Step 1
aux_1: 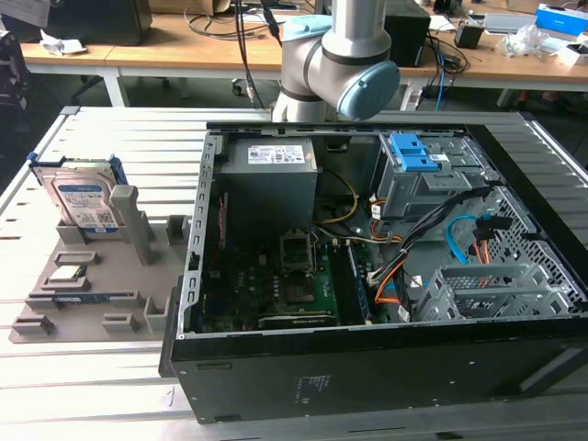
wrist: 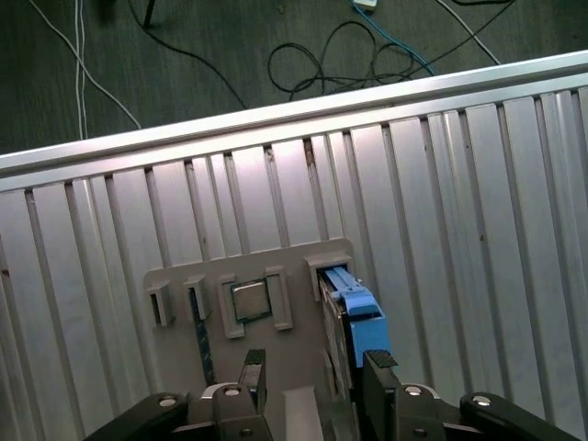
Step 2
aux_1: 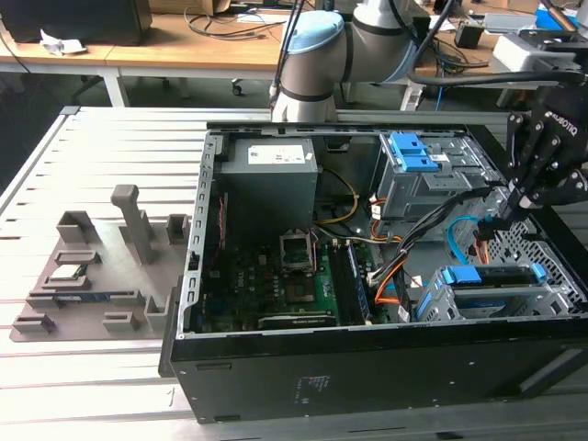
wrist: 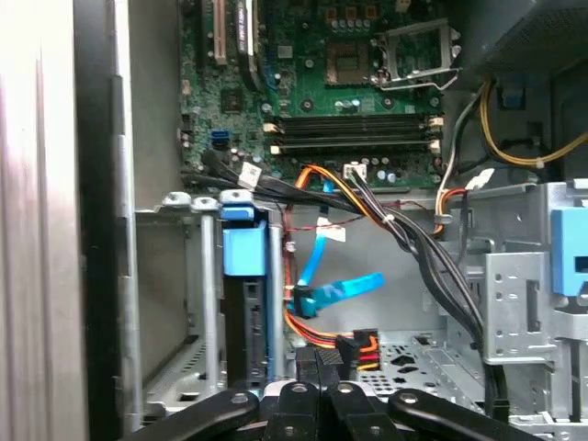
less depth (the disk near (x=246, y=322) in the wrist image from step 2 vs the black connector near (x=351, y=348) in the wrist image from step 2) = The black connector
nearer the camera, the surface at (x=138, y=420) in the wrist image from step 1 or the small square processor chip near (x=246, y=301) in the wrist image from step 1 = The surface at (x=138, y=420) in the wrist image from step 1
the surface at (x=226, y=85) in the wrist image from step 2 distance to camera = 344 millimeters
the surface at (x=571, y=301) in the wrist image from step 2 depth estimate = 193 millimeters
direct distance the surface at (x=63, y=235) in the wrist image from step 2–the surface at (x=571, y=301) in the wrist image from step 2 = 425 millimeters
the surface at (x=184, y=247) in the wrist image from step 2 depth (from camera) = 359 millimeters
